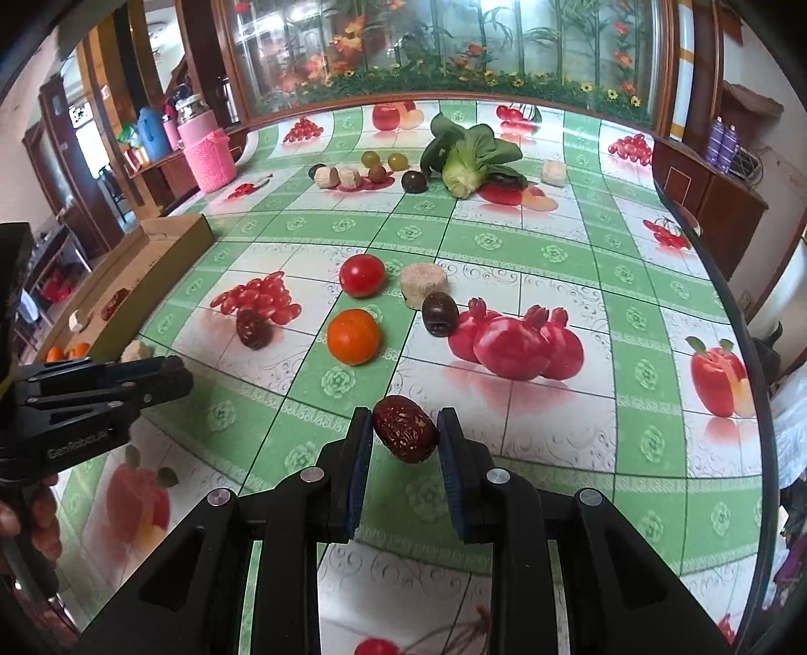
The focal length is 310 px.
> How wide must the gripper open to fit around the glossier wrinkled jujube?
2.0 centimetres
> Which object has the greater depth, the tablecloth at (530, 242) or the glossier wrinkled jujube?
The tablecloth
